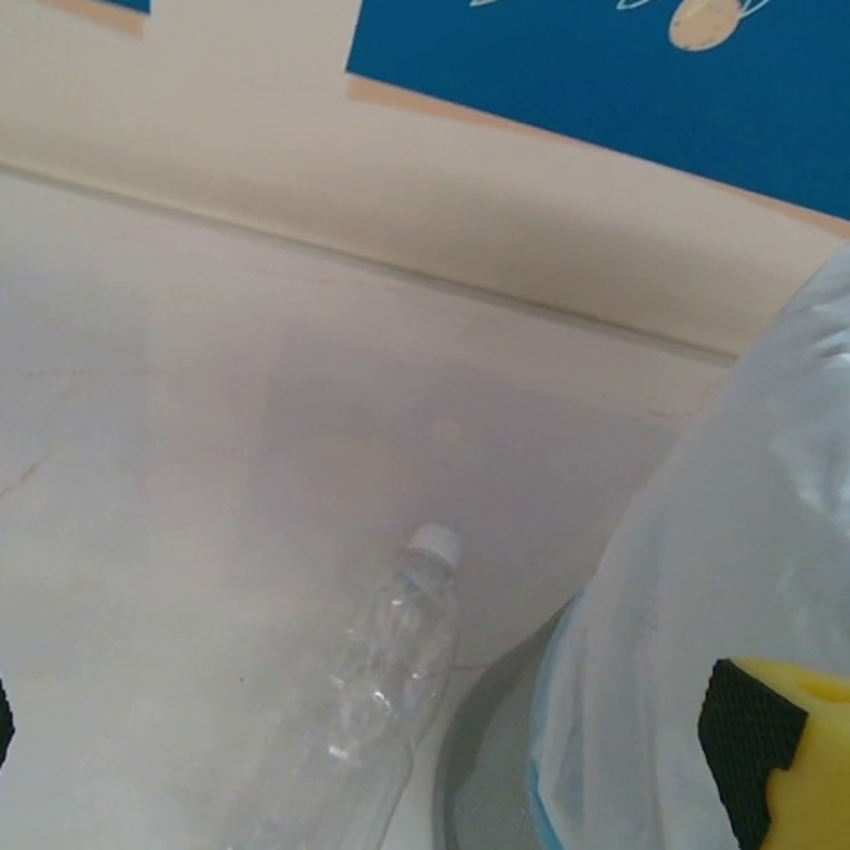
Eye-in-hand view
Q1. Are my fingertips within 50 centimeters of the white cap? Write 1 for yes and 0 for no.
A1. 1

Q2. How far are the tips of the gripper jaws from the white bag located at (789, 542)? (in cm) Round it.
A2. 10

